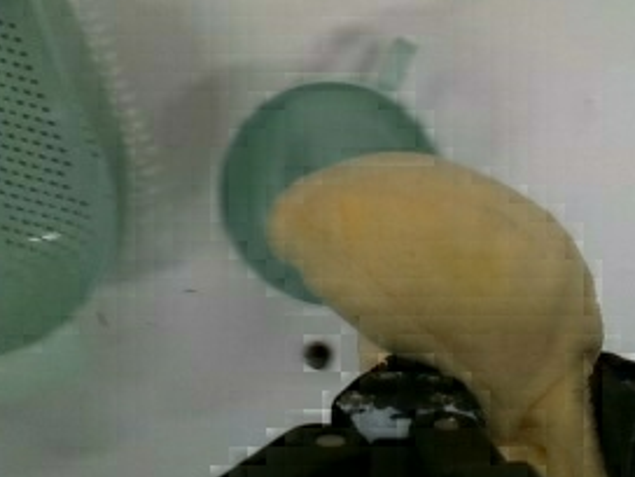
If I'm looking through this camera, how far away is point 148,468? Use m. 0.423 m
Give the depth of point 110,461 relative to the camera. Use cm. 42.5 cm
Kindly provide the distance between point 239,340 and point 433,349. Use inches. 10.6 in
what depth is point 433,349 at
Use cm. 16.2 cm
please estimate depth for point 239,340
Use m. 0.420 m
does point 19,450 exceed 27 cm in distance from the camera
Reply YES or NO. YES
